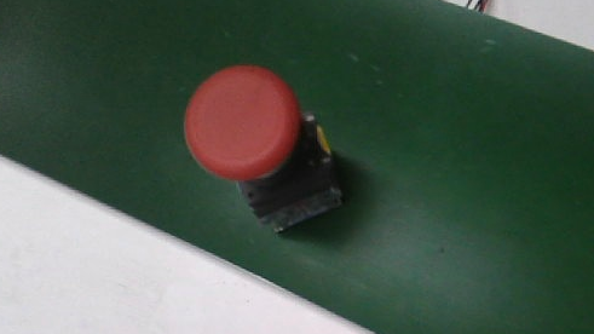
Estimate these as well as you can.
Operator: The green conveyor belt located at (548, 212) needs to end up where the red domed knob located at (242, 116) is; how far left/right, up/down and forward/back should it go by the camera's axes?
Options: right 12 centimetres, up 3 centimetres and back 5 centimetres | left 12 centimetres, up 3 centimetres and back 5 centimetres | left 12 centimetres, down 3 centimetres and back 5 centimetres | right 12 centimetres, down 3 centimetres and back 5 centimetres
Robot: left 12 centimetres, up 3 centimetres and back 5 centimetres
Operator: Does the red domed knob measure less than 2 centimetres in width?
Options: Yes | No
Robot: No
